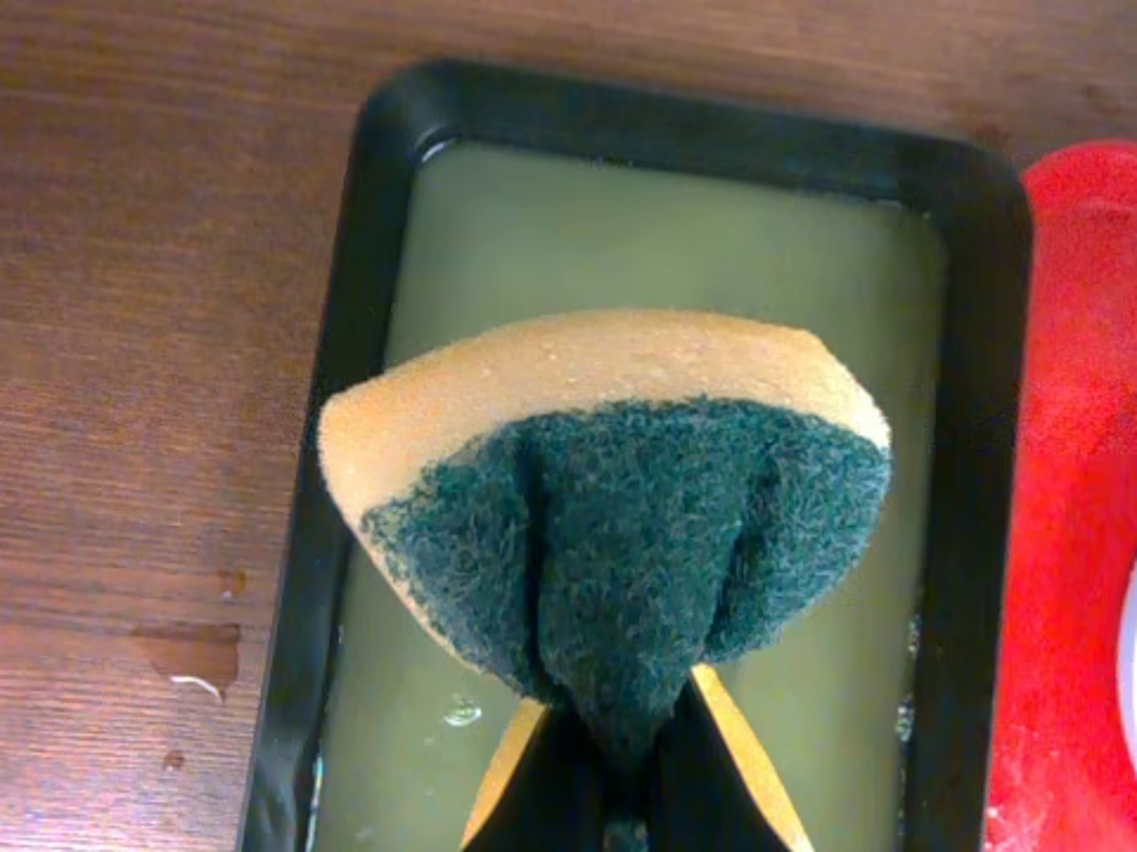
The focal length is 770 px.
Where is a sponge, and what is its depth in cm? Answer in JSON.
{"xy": [609, 472], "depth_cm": 6.7}
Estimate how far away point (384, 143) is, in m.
0.216
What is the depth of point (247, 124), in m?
0.243
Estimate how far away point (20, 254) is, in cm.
23.5
